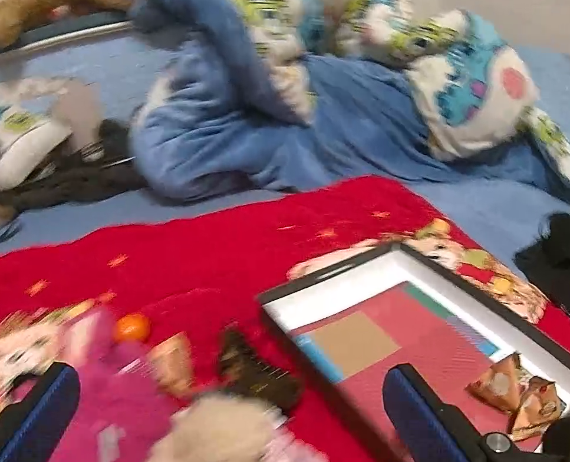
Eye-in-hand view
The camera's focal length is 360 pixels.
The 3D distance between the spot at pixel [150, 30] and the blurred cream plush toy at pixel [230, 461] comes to 906 millimetres.
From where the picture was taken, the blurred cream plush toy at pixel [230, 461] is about 175 millimetres away.
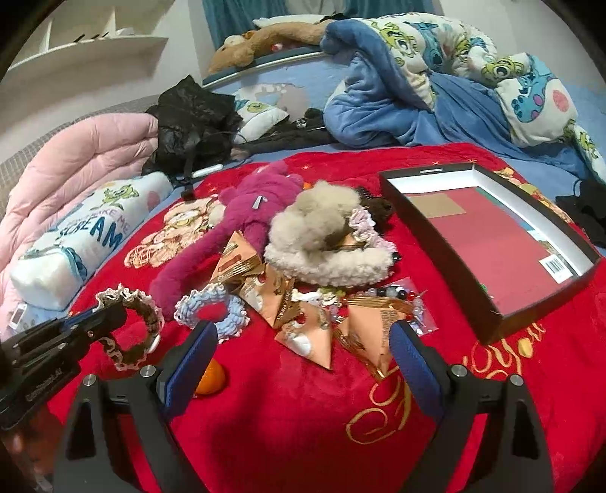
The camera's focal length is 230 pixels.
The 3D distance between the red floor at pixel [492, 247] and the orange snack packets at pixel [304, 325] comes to 232 millimetres.
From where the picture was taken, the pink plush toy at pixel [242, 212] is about 239 millimetres away.
